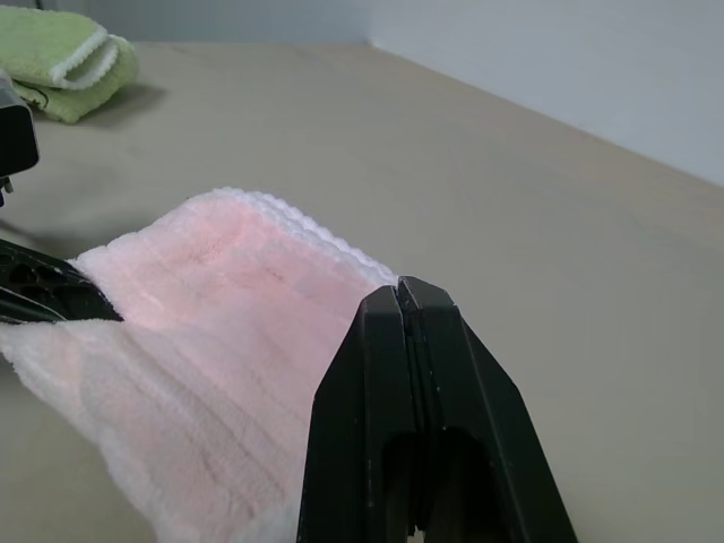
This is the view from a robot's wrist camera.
> Depth of the spot at (93, 379) from the viewer, in millimeters? Don't use digits.
one hundred thirty-two millimetres
> Is the spot at (179, 427) at less than 290 millimetres from the camera?
yes
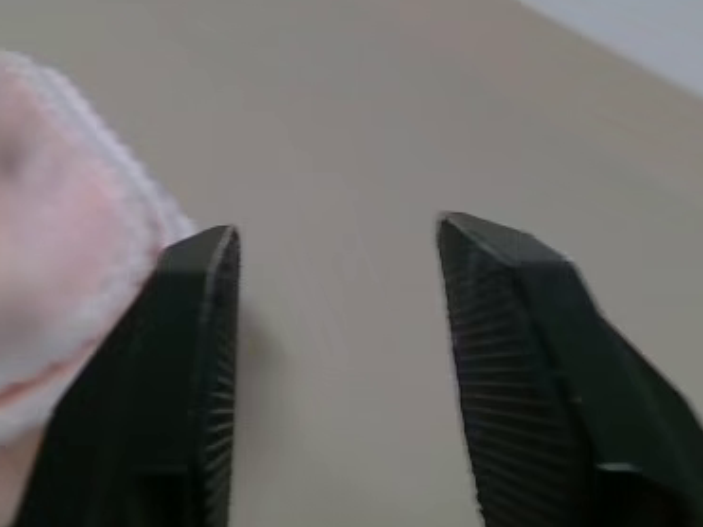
> Depth of the spot at (207, 319) from the viewer, in millimeters? Don't use digits.
seventy-one millimetres
> Is the spot at (163, 327) at less than 200 millimetres from the camera?
yes
